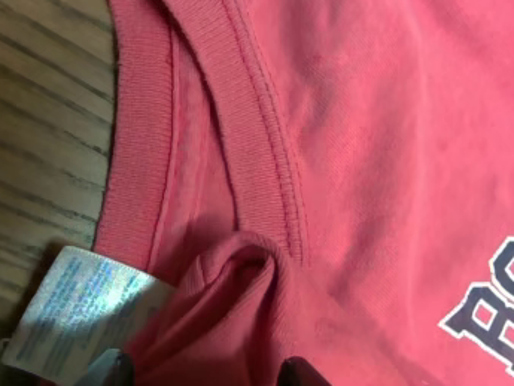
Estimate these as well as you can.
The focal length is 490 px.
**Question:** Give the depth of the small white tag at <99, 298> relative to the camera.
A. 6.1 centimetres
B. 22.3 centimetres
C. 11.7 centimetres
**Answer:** C

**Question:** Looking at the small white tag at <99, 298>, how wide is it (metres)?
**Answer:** 0.024 metres

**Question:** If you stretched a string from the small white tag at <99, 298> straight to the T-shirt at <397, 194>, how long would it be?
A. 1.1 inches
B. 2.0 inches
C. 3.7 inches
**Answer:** C

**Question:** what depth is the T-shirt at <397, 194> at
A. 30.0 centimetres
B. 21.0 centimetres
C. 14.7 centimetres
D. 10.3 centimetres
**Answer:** C

